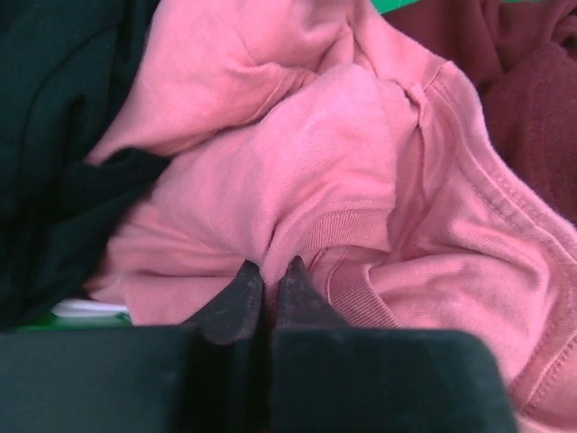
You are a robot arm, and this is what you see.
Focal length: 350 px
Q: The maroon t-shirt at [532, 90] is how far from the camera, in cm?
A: 13.3 cm
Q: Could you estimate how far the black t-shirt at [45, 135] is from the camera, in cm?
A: 12.7 cm
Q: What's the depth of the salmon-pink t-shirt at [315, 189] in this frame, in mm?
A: 127 mm
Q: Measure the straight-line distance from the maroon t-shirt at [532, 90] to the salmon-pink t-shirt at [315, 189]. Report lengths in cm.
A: 9.1 cm
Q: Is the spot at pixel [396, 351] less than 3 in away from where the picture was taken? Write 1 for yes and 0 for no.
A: 1
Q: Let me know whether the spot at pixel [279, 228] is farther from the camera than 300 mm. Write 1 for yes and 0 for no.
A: 0
